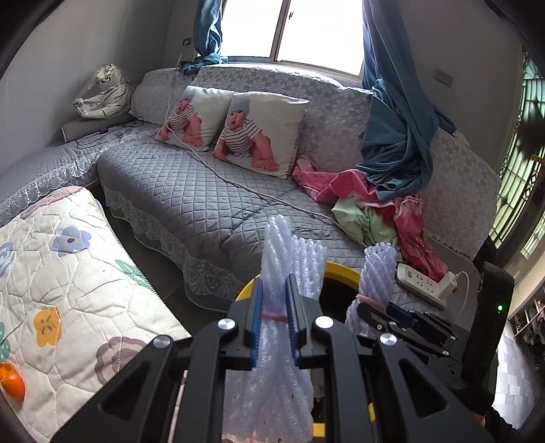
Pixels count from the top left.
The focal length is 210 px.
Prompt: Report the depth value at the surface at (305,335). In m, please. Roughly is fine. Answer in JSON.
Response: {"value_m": 0.07}

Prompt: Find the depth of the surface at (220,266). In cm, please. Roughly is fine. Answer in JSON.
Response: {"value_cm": 55}

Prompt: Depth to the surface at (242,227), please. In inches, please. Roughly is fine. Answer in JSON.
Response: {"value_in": 21}

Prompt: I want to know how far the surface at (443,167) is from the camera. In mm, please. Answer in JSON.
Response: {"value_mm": 659}

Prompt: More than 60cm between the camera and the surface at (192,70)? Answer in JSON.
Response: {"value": true}

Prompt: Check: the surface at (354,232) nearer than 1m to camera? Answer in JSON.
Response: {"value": true}

